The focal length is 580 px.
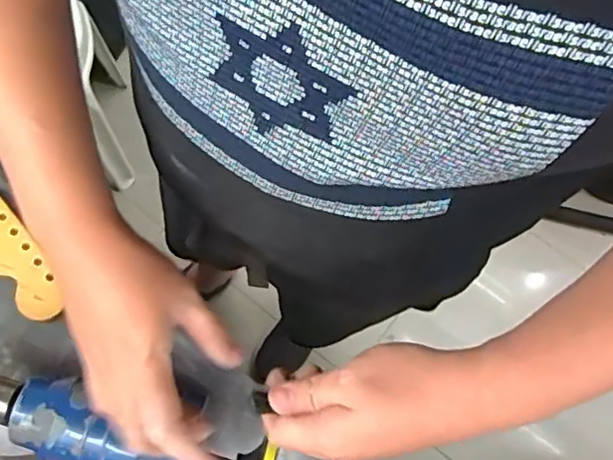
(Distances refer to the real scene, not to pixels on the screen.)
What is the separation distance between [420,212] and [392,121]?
9.6 centimetres

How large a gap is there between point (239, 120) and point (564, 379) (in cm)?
24.2

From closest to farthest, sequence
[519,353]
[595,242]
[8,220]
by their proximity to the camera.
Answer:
[519,353] → [8,220] → [595,242]

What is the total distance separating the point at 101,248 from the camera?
360 mm

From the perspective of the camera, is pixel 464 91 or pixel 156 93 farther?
pixel 156 93

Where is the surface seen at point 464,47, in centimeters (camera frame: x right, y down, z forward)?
(5.3, -6.2, 20.9)

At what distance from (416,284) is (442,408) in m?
0.293

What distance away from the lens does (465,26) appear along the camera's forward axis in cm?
20.3

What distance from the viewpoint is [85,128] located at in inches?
14.91

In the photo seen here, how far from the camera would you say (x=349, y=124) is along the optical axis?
0.926 feet

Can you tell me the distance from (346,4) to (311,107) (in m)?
0.070

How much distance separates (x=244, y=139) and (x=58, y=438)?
1.038 feet

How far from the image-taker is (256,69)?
28.0 cm

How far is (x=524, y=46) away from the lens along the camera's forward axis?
7.97 inches

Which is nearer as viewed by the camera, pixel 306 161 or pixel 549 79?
pixel 549 79

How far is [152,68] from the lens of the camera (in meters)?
0.342

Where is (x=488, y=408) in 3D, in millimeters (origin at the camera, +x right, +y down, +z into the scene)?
(107, 107, 347)

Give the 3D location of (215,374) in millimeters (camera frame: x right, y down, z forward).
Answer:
(-102, 161, 622)

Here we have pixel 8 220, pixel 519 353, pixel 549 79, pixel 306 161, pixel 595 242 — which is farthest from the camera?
pixel 595 242

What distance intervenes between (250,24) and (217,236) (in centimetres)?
35.5

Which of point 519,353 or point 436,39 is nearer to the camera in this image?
point 436,39

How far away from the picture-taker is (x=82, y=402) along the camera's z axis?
1.537ft

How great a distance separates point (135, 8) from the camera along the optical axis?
0.297m
